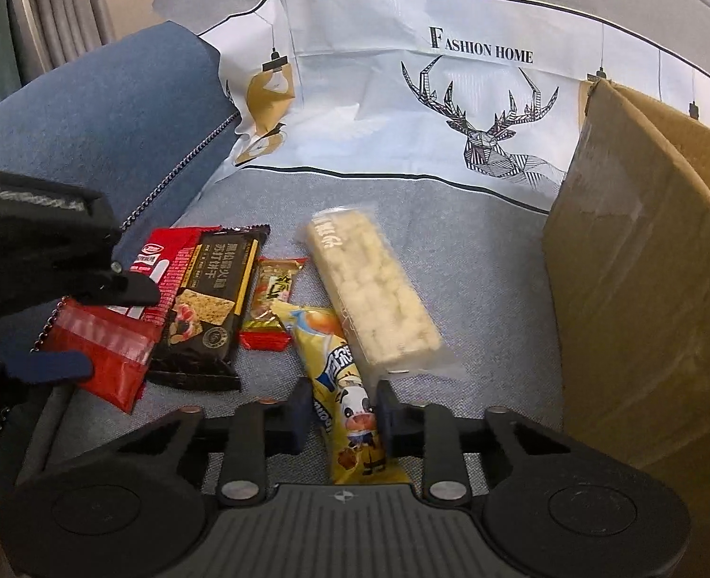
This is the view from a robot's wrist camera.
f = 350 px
Can you see the black cracker pack? Yes.
Where in the image do you see a pale puffed-rice bar, and how far from the camera (in cm)? 372,291, 18 centimetres
At which pixel can you see the cardboard box, and how far away, in cm? 641,253, 11 centimetres
What distance separates the spot at 189,268 from the camera? Roughly is fine. 21 centimetres.
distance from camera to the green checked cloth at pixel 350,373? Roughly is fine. Green checked cloth not found.
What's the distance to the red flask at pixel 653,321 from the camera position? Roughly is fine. Not in the image.
Could you estimate how far the spot at 456,50 is from the camera? Roughly is fine. 32 centimetres.
